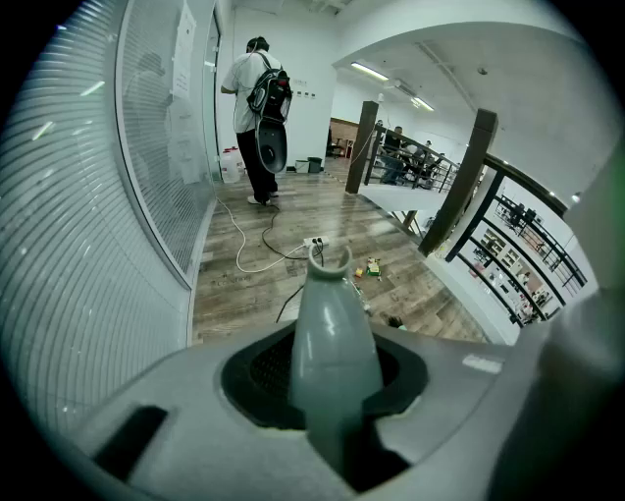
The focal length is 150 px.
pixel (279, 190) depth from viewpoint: 2.1 metres
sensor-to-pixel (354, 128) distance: 4.9 metres
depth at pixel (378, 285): 1.0 metres
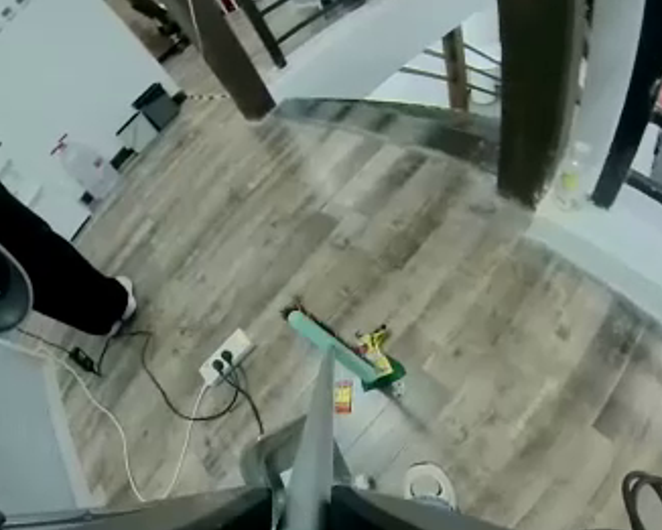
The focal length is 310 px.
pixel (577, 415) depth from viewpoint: 0.6 metres
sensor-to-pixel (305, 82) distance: 1.8 metres
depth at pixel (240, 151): 1.7 metres
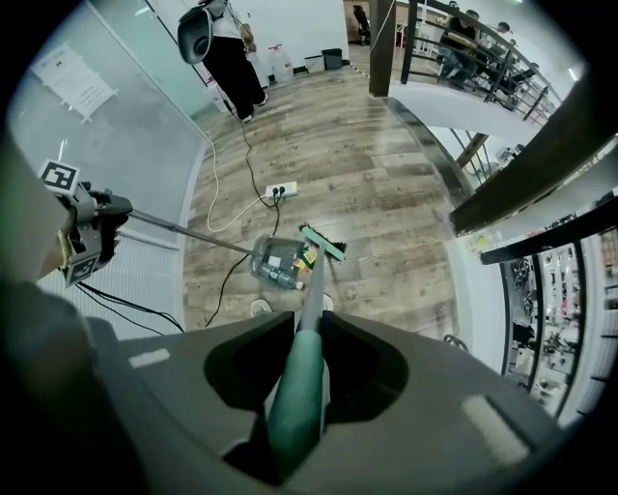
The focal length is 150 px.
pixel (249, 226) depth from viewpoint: 0.9 metres
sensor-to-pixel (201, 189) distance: 1.1 metres
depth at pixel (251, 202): 1.0 metres
